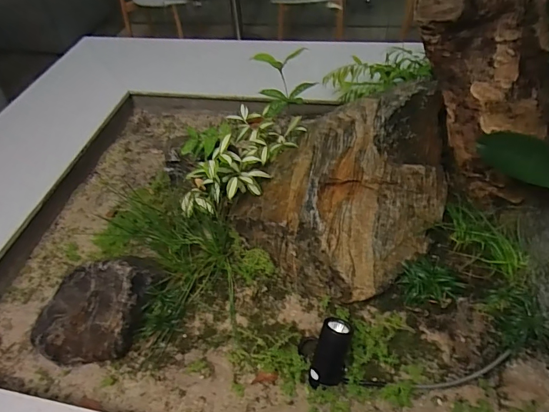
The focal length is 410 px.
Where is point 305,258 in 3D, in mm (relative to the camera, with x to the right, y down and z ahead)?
(65, 110, 872)

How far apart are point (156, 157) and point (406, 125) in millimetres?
823

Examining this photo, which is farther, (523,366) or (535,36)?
(523,366)

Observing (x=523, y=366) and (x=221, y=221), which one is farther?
(x=221, y=221)

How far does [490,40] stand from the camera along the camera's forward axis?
2.402ft

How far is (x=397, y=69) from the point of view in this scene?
1161 mm

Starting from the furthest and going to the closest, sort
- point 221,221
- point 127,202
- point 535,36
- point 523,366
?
point 127,202
point 221,221
point 523,366
point 535,36

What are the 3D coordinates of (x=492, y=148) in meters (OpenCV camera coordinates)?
(0.390, -0.104, 0.747)

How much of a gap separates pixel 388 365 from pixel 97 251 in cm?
77.7

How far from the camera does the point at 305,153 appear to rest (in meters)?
1.028

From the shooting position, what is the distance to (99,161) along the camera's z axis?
4.314ft

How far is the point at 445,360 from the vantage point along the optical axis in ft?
2.605

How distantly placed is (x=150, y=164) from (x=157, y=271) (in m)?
0.515

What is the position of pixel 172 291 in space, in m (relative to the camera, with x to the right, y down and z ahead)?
(-0.230, 0.192, 0.913)

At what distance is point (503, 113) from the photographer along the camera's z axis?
30.48 inches

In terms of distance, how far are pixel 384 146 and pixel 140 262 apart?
589mm

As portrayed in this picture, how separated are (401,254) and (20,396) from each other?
2.542ft

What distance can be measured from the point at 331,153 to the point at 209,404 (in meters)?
0.564

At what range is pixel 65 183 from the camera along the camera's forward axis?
1.188 meters

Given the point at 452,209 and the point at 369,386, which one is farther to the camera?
the point at 452,209

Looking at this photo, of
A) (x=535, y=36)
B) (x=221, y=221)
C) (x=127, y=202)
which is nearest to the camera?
(x=535, y=36)

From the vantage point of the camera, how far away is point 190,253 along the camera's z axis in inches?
36.90

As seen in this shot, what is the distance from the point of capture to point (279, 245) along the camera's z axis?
3.003 ft
